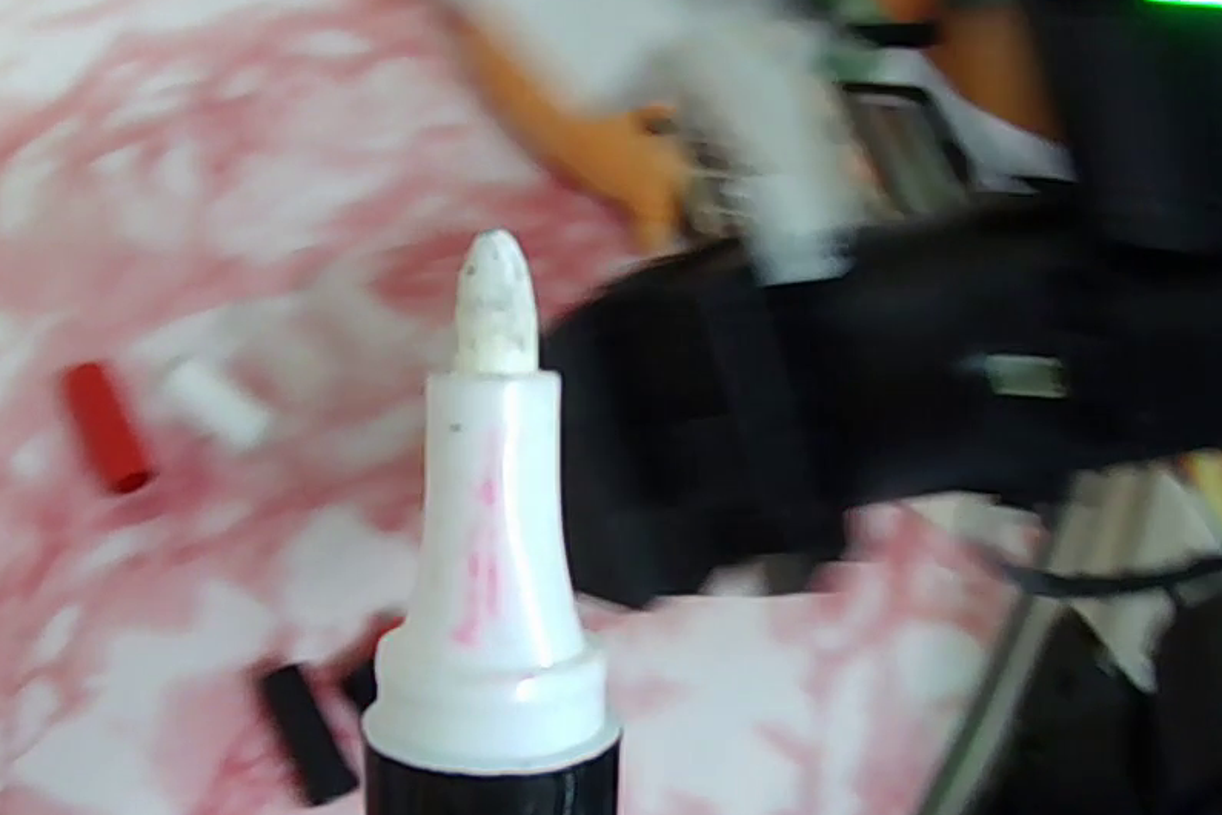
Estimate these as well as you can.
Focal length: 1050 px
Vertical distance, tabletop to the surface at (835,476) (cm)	14.7
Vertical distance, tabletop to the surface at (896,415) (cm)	16.4
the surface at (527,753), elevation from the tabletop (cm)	22.4
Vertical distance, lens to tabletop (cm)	27.2
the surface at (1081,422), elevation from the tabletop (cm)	18.9
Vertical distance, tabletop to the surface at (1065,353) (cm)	19.5
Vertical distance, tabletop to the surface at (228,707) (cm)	0.0
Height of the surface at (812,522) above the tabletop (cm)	14.5
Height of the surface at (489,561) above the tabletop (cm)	22.5
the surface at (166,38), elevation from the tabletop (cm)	0.0
